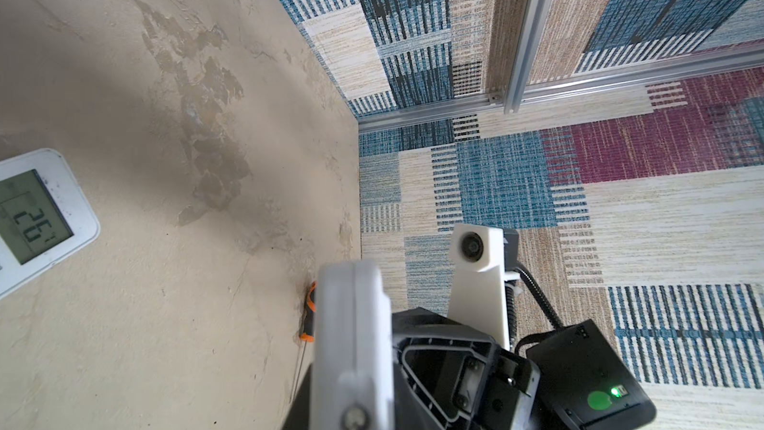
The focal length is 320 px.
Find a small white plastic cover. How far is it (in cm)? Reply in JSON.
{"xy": [351, 372], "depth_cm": 5.8}
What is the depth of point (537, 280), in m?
0.683
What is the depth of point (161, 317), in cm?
24.9
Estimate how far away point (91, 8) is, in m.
0.219
